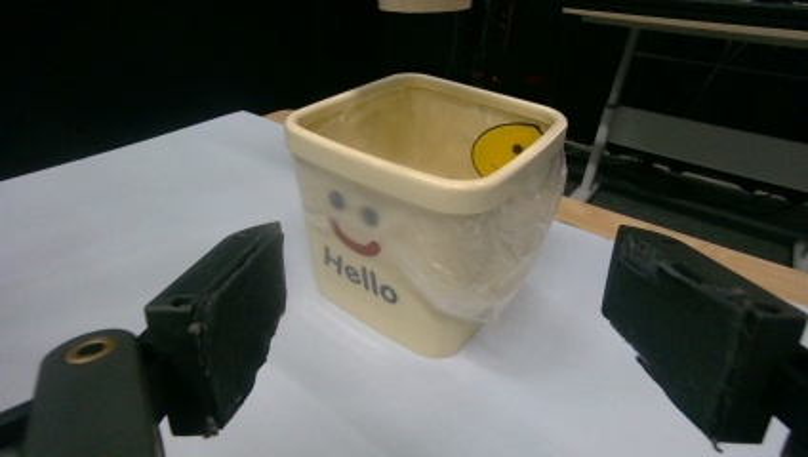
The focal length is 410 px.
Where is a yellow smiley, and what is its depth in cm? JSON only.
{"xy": [505, 138], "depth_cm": 33.6}
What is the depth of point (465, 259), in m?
0.228
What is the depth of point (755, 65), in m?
1.504
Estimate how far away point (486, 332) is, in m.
0.321
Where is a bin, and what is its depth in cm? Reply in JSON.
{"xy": [429, 204], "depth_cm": 21.8}
